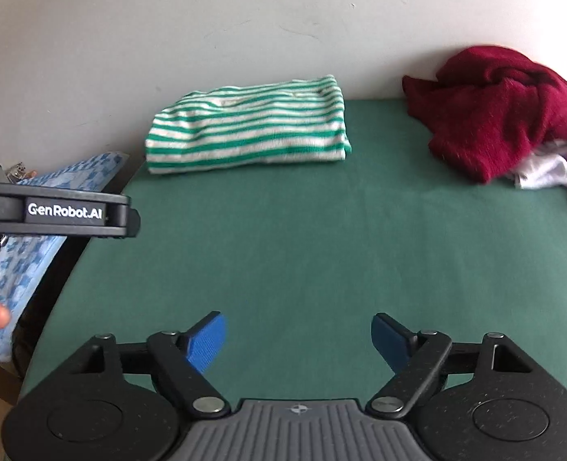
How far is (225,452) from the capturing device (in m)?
0.04

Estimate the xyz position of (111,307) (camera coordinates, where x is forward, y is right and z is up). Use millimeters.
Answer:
(277, -181, -77)

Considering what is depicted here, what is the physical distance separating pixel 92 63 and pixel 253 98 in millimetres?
295

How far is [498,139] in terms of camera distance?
0.31 metres

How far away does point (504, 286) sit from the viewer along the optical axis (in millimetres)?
216

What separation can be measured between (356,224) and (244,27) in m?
0.35

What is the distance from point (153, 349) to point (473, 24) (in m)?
0.57

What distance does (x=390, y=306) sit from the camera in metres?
0.23

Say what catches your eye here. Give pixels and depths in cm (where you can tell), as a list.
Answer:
- green table (319, 242): 29.2 cm
- crumpled dark red garment (498, 114): 31.5 cm
- folded green-and-white striped garment (247, 127): 38.9 cm
- blue-patterned cloth (25, 242)

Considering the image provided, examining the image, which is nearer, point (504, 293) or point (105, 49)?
point (504, 293)

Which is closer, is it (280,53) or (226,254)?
(226,254)

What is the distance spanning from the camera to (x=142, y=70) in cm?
40.6

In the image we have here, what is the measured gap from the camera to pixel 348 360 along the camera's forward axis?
0.671 ft

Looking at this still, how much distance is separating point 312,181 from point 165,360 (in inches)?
12.17

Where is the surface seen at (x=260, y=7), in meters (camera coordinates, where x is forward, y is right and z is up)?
(0.372, -0.040, 0.340)

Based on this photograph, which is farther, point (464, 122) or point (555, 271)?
point (464, 122)

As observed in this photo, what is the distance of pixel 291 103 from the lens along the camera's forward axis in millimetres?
414

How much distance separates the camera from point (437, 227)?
281mm
